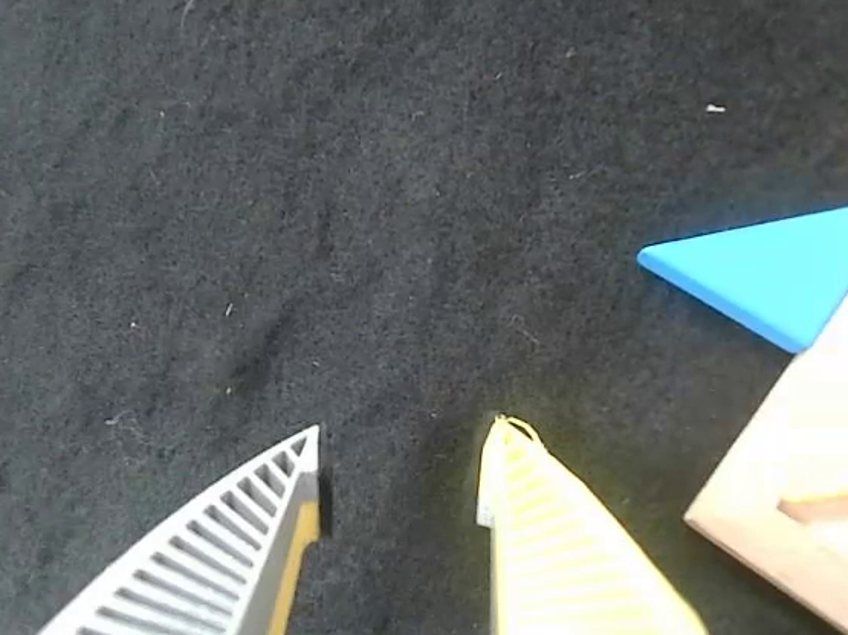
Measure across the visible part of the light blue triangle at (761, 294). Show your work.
Real span ≈ 2.2 cm
Edges: (748, 226), (771, 342)
Span in pixels = √((771 − 748)² + (342 − 226)²) = 118 px
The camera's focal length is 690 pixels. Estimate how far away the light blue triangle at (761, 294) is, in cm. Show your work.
Distance = focal length × real span ÷ span in pixels = 690 × 2.2 ÷ 118 = 12.9 cm
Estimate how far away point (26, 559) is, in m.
0.160
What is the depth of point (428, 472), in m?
0.142
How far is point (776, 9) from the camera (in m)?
0.145
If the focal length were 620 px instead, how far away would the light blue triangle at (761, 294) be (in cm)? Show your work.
Distance = focal length × real span ÷ span in pixels = 620 × 2.2 ÷ 118 = 11.6 cm
